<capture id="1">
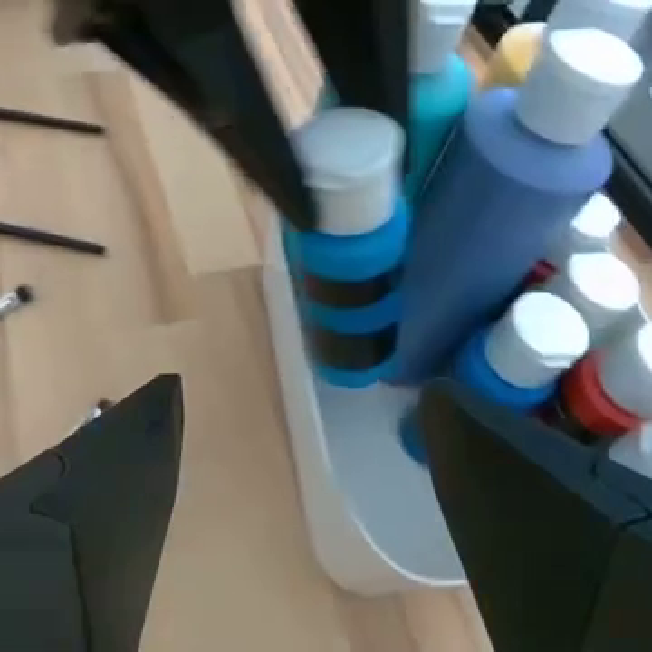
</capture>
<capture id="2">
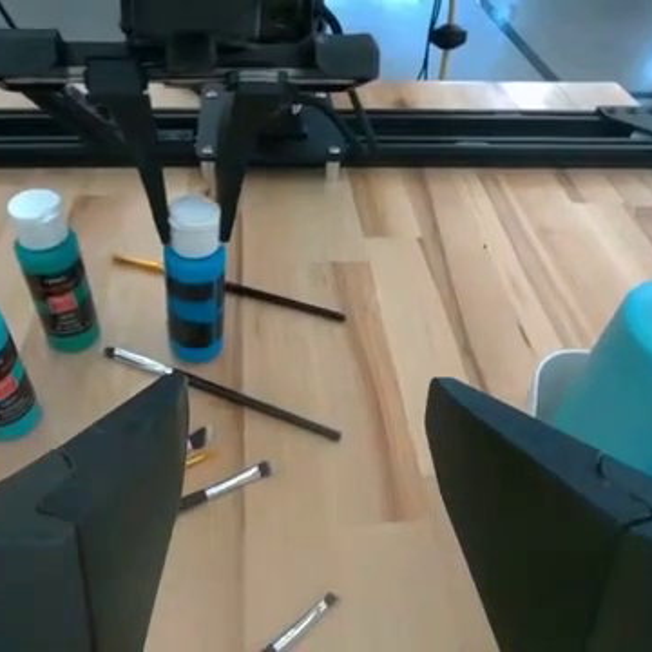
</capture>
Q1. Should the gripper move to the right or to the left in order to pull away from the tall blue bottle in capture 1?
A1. left

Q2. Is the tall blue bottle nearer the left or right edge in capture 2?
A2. left

